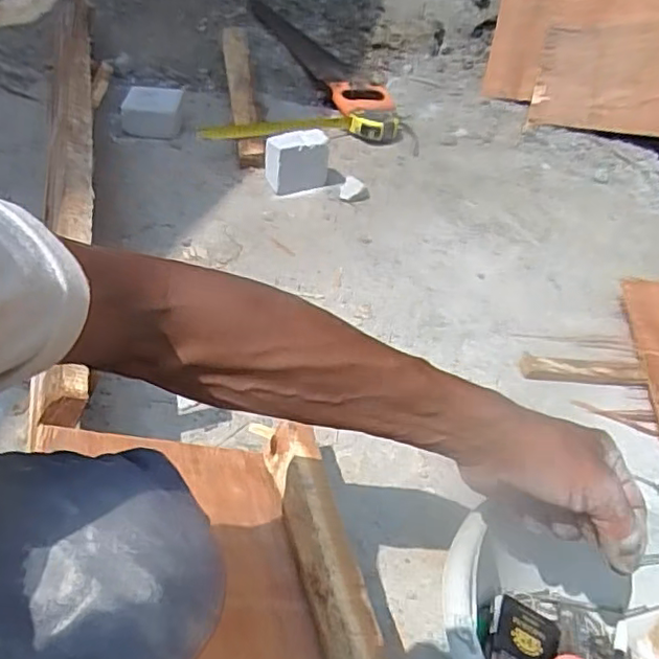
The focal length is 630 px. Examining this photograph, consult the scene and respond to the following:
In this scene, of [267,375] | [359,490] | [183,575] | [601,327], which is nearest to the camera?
[183,575]

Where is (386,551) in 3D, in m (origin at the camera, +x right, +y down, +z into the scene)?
(0.060, 0.246, 0.699)

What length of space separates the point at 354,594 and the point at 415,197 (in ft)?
2.723

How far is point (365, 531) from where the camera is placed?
0.714 meters

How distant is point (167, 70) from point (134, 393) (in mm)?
1025

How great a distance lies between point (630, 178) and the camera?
4.496 feet

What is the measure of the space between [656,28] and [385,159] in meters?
0.648

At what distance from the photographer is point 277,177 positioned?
1.182 metres

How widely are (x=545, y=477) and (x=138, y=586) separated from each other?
0.881 feet

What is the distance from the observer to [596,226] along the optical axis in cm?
120.6

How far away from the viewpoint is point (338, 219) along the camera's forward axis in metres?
1.162

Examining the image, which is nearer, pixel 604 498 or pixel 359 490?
pixel 604 498

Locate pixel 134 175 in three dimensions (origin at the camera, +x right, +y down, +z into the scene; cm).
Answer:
(-39.0, -30.4, 123.2)

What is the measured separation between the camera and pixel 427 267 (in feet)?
3.542

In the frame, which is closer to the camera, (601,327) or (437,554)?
(437,554)

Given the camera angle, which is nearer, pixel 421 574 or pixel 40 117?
pixel 421 574

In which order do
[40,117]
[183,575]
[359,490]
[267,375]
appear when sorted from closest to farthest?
[183,575] < [267,375] < [359,490] < [40,117]

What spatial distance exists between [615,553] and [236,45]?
147.0 cm

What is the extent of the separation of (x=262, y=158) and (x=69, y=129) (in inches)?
14.92

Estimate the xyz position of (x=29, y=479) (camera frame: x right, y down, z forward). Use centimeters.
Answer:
(-14.7, 7.4, 29.7)

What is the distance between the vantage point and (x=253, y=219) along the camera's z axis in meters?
1.158

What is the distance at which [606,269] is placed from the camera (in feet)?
3.661

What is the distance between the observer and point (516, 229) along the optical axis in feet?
3.867
